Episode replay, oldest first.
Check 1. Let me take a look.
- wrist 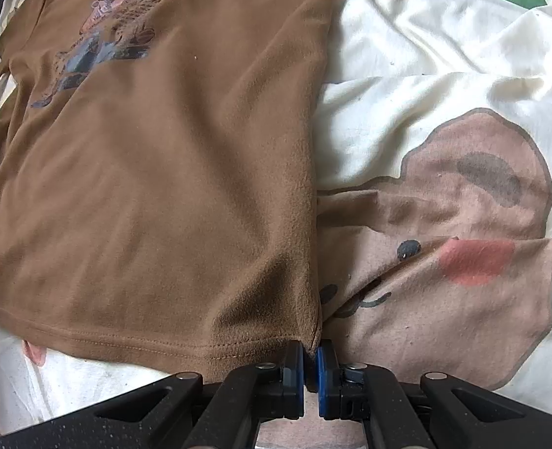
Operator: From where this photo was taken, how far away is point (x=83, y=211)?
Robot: 27.2 centimetres
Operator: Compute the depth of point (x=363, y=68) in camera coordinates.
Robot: 22.1 centimetres
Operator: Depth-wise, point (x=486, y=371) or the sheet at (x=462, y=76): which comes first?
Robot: point (x=486, y=371)
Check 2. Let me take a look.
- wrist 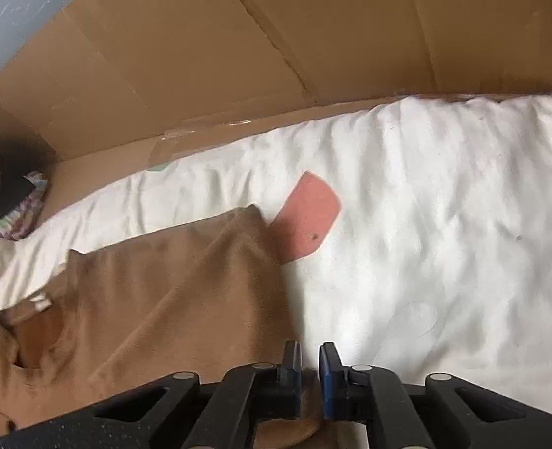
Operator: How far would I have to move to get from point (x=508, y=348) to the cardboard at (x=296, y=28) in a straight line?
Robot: 27.7 centimetres
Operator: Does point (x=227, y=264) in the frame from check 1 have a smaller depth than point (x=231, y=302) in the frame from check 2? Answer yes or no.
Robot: yes
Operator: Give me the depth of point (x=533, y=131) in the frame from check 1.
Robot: 15.0 centimetres
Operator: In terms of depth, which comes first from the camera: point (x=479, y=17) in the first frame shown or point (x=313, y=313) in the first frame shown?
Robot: point (x=313, y=313) in the first frame shown
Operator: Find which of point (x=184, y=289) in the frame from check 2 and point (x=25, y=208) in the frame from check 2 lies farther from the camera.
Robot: point (x=25, y=208) in the frame from check 2
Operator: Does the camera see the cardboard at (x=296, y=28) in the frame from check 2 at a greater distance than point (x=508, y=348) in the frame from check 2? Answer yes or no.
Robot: yes
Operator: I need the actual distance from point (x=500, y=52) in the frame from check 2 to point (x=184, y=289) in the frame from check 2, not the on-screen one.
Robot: 30.8 centimetres
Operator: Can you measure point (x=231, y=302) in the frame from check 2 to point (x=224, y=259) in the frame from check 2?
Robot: 3.3 centimetres
